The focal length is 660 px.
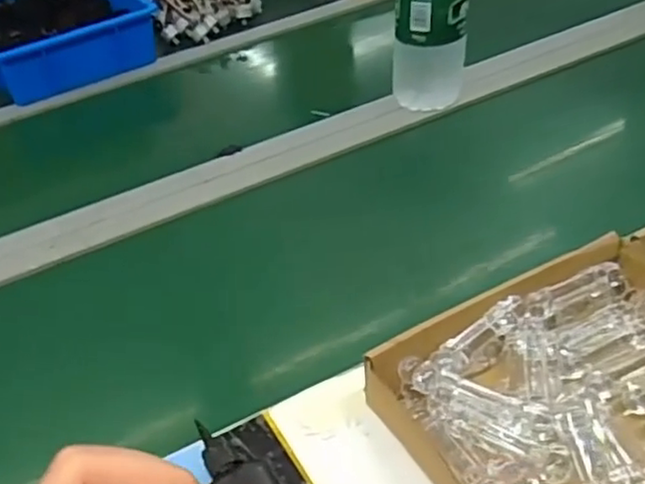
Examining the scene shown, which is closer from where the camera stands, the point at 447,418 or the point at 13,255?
the point at 447,418

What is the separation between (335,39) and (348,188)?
2.053ft

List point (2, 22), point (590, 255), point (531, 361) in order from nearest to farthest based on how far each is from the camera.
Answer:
point (531, 361) < point (590, 255) < point (2, 22)

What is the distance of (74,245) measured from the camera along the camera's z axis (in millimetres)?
760

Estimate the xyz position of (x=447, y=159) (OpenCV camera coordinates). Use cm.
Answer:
(17.6, -11.7, 98.5)

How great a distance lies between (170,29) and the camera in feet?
3.759

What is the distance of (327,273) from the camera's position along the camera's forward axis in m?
1.084

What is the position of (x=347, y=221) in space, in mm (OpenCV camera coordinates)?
(37, -31, 1052)

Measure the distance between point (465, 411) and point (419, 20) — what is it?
1.705ft

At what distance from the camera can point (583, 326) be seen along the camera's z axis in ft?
2.012

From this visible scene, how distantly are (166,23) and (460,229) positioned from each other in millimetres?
616

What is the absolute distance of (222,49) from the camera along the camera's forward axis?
1.126 m

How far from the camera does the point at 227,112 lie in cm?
132.7

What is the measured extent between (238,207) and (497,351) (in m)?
0.542

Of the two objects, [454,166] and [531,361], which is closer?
[531,361]

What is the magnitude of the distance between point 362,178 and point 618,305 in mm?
467

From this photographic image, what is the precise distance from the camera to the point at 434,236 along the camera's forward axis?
3.509 ft

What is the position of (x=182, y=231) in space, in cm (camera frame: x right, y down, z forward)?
(-21.3, -1.7, 99.4)

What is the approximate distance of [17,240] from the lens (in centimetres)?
72.7

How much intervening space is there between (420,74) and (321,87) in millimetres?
658

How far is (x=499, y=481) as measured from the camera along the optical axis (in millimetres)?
455

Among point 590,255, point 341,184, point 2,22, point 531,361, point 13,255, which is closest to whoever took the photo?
point 531,361

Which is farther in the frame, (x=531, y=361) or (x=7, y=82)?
(x=7, y=82)
